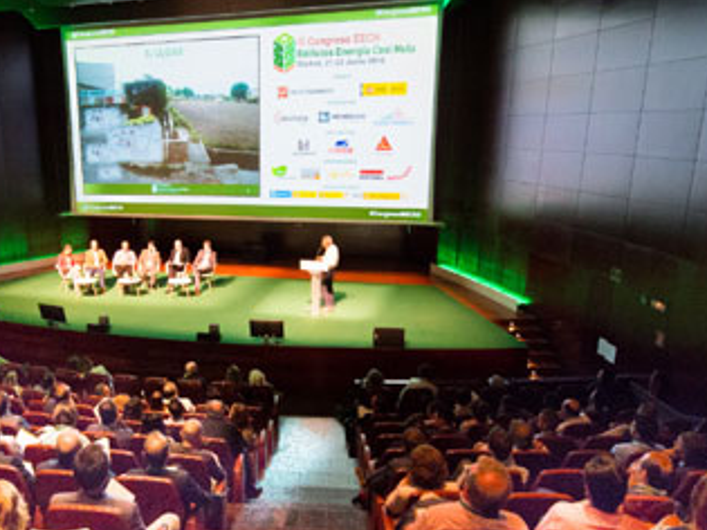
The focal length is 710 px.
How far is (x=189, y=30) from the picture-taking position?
13.9m

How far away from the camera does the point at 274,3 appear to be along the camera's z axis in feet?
46.7

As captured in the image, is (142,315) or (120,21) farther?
(120,21)

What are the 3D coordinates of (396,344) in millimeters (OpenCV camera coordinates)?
(508, 1091, 9660)

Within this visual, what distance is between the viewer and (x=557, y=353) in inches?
420

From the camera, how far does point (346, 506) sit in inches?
235

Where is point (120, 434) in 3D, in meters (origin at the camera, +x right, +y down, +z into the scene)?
(-1.67, 1.20, 4.77)

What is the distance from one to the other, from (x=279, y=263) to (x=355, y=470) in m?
9.09

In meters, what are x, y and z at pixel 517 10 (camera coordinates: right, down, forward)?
(2.43, -3.94, 12.46)

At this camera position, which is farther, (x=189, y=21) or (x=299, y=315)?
(x=189, y=21)

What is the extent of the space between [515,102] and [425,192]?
7.00 feet

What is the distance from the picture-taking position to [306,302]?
1268 centimetres

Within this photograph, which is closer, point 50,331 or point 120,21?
point 50,331

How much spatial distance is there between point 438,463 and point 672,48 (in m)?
6.39

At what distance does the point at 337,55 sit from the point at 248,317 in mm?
5235

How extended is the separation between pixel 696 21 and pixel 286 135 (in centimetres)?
739

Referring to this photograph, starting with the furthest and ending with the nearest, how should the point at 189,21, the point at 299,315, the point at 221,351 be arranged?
the point at 189,21 → the point at 299,315 → the point at 221,351

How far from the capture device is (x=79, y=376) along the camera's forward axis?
25.3 feet

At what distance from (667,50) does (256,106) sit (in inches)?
290

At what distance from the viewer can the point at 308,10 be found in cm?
1332

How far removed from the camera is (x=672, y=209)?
27.4 feet

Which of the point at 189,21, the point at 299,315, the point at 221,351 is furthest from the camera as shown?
the point at 189,21

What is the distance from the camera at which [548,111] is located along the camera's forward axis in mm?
11355
